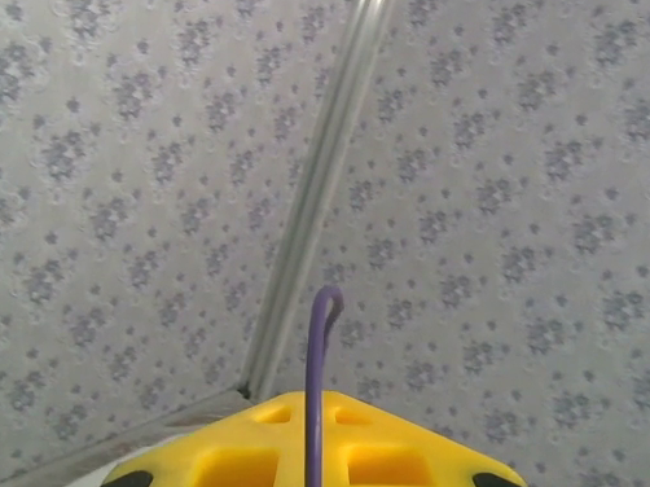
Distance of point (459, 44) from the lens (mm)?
Around 631mm
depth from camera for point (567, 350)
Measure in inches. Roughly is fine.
Around 23in
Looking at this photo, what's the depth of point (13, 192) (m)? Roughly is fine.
Around 0.43m
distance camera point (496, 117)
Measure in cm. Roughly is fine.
Around 61cm
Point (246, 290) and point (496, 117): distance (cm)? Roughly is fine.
Around 42cm
